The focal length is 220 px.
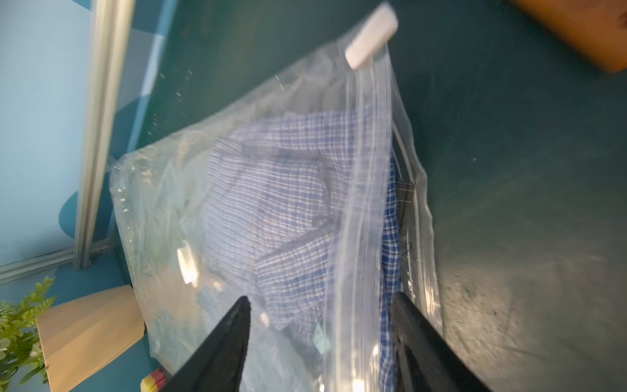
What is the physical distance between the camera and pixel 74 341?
523 millimetres

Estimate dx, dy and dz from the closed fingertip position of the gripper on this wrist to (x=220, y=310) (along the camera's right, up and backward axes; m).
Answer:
(-0.144, -0.118, -0.237)

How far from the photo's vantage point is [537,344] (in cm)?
13.7

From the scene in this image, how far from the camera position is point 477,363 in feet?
0.516

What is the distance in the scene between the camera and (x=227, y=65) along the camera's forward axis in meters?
0.273

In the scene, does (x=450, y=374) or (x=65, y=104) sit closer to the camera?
(x=450, y=374)

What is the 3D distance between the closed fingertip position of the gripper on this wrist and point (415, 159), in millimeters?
124

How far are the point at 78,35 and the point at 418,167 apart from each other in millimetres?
472

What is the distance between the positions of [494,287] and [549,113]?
104 millimetres

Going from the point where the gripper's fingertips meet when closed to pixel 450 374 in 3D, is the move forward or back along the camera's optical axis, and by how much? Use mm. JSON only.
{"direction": "back", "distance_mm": 35}

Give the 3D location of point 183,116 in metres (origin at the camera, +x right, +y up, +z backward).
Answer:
(-0.205, 0.110, -0.350)

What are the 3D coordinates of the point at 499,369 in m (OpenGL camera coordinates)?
(0.128, -0.115, -0.150)

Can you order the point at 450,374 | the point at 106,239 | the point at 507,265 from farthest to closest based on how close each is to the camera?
the point at 106,239 > the point at 507,265 > the point at 450,374

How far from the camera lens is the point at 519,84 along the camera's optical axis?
12.8 cm

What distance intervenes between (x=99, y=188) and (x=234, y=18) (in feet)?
1.594

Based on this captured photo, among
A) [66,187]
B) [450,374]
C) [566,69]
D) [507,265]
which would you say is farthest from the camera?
[66,187]

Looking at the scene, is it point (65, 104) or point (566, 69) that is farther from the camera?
point (65, 104)

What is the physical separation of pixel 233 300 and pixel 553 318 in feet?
0.977

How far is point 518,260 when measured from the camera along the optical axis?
0.138m

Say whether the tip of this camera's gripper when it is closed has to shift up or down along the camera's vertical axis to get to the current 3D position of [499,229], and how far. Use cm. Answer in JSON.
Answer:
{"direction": "up", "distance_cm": 2.7}

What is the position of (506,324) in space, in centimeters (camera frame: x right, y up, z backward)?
(12.9, -8.4, -14.6)

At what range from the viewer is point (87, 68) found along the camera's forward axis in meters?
0.345

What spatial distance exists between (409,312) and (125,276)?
95.2 cm

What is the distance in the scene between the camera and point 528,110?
0.418 ft

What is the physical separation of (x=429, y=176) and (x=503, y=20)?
0.094m

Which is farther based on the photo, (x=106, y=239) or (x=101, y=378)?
(x=106, y=239)

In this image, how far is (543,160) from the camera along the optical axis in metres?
0.126
